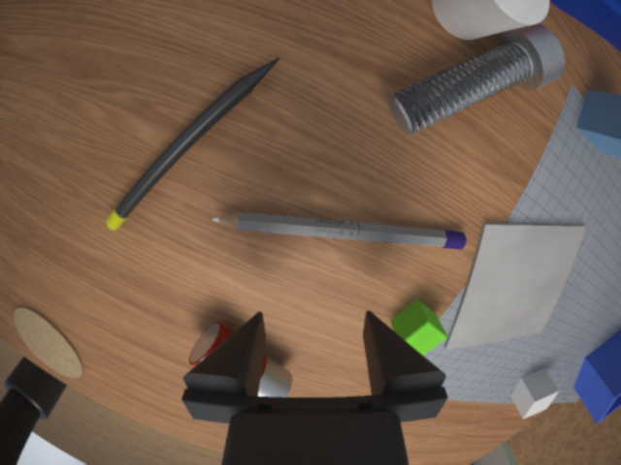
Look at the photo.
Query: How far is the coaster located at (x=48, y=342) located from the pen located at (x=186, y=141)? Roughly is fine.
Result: The distance of the coaster located at (x=48, y=342) from the pen located at (x=186, y=141) is about 26 cm.
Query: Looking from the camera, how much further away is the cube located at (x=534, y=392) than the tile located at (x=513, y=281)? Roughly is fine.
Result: Subtracting the depth of the tile located at (x=513, y=281) from that of the cube located at (x=534, y=392) gives 4 cm.
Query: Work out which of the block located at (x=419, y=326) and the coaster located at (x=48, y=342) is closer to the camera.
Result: From the camera's viewpoint, the closer of the block located at (x=419, y=326) and the coaster located at (x=48, y=342) is the block.
